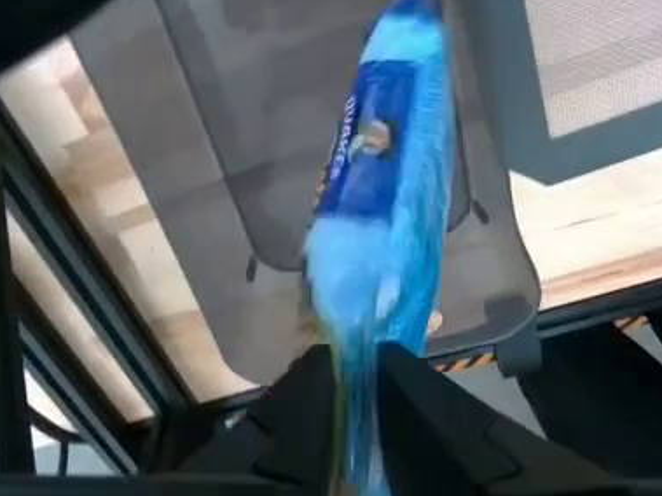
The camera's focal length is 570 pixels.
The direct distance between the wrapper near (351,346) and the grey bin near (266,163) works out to 21 centimetres.
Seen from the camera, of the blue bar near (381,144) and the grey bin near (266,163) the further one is the grey bin.
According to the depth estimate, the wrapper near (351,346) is 9 centimetres from the camera.
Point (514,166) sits 30 centimetres from the camera.
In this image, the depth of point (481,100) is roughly 28 centimetres.
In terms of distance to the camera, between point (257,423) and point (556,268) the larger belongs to point (556,268).
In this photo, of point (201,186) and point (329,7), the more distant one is point (201,186).
